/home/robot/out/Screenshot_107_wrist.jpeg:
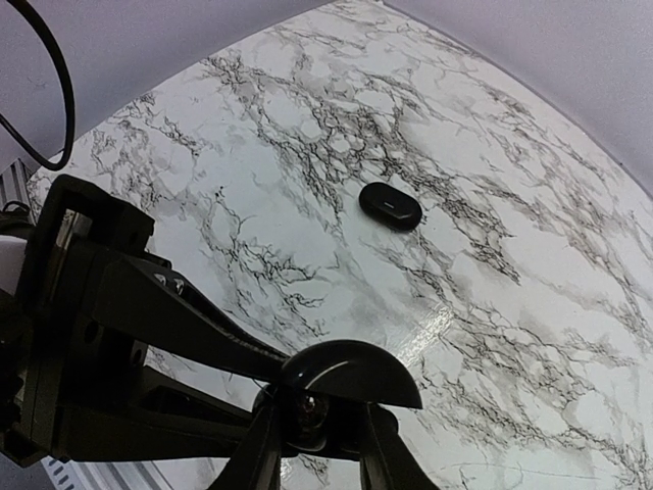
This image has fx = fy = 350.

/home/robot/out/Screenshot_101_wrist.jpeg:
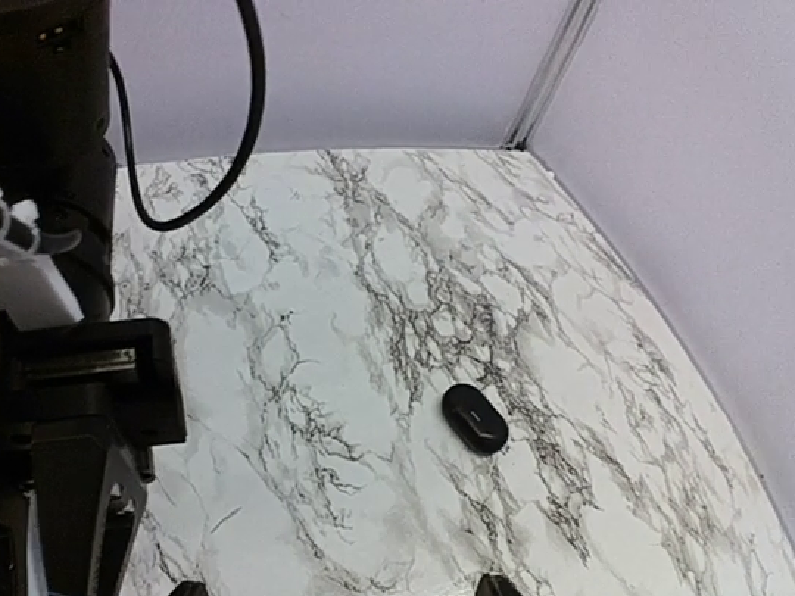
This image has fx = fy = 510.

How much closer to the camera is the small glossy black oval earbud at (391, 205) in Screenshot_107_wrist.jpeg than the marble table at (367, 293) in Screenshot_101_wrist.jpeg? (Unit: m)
0.140
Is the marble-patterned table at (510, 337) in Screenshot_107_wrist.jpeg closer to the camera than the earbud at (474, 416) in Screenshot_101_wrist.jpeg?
Yes.
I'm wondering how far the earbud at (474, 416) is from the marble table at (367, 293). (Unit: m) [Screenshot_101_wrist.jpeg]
0.158
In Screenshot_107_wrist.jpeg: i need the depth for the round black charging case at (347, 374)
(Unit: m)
0.092
